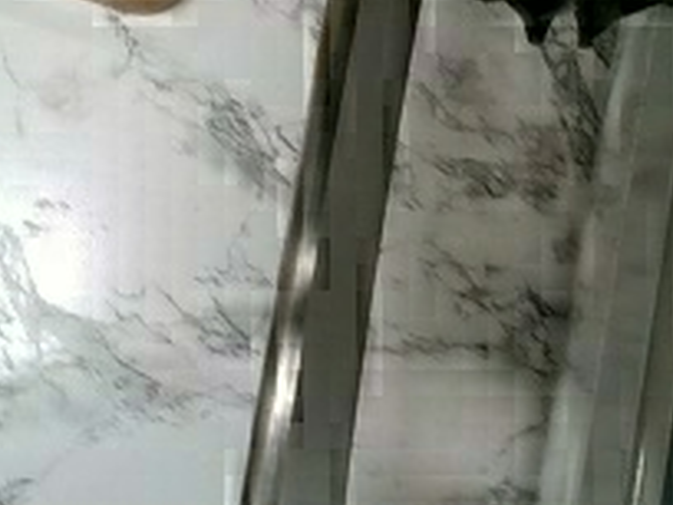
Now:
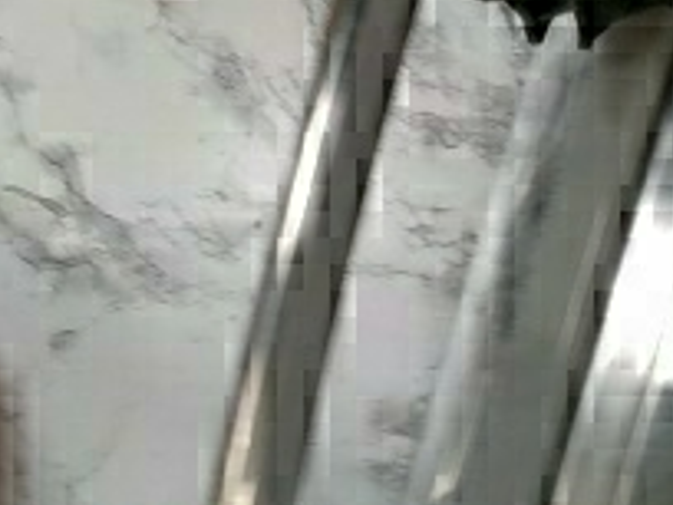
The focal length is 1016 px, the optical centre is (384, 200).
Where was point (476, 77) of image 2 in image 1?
[518, 118]
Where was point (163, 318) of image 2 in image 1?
[162, 443]
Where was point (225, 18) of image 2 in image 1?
[218, 56]
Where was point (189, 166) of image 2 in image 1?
[183, 243]
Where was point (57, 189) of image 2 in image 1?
out of view
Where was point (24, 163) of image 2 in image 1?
out of view
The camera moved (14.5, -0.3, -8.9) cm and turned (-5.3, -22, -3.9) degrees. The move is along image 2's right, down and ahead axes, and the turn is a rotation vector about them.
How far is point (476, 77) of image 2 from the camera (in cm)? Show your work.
Match in image 1: (518, 118)
Lens distortion: small
Without the rotation = (518, 118) rotated by (5.3, 22, 3.9) degrees = (974, 28)
Shift in x = 974 - 476 = 498 px
Pixels from centre = 974 - 384 = 590 px
Depth = (focal length * move right - pixels from centre * move ahead) / shift = (1016 * 14.5 - 590 * (-8.9)) / 498 = (14732 - (-5251)) / 498 = 19983 / 498 = 40.1 cm
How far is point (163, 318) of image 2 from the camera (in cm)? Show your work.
Match in image 1: (162, 443)
Lens distortion: small
Without the rotation = (162, 443) rotated by (5.3, 22, 3.9) degrees = (545, 340)
Shift in x = 545 - 163 = 382 px
Pixels from centre = 545 - 384 = 161 px
Depth = (focal length * move right - pixels from centre * move ahead) / shift = (1016 * 14.5 - 161 * (-8.9)) / 382 = (14732 - (-1432.9)) / 382 = 16164.9 / 382 = 42.3 cm
